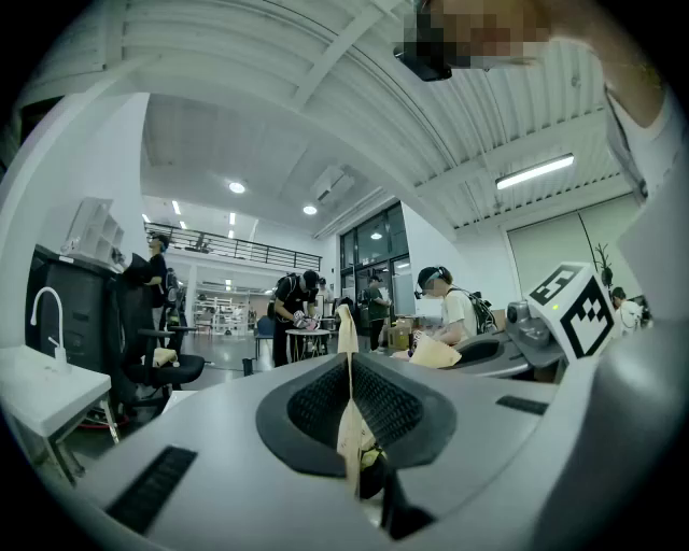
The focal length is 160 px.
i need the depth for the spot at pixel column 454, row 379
around 0.06m
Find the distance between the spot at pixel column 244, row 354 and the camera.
around 2.72m
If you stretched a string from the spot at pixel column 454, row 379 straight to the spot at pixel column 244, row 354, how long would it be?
around 3.72m
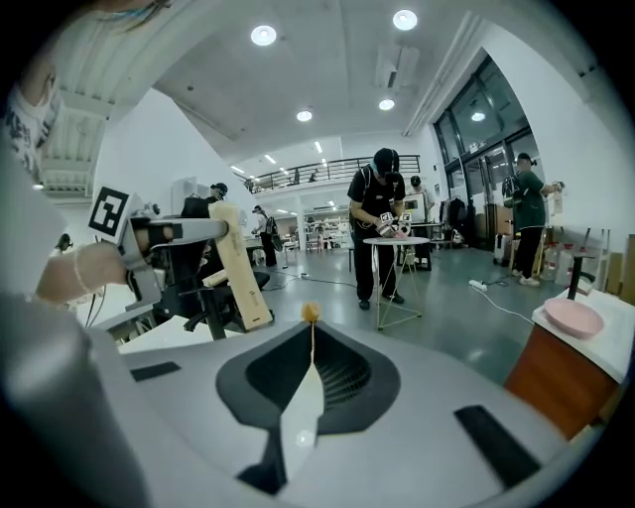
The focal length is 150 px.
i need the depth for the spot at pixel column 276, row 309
around 1.52m
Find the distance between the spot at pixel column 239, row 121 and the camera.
around 4.45m
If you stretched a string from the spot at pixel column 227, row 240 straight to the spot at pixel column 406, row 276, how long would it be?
around 2.38m
